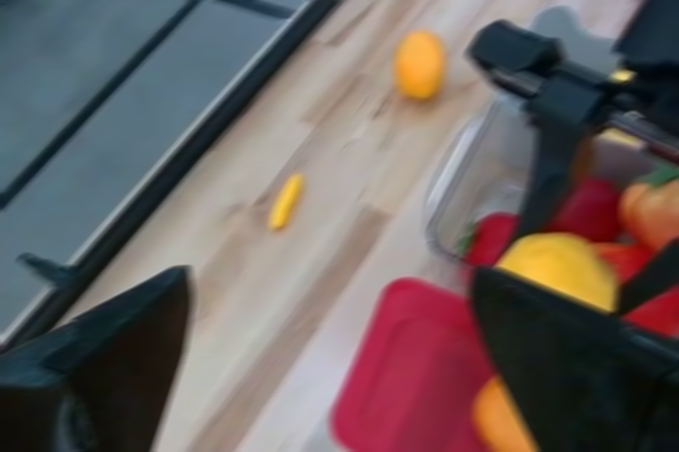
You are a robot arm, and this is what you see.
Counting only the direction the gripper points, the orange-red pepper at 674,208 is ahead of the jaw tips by 15.7 cm.
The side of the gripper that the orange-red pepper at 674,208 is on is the right.
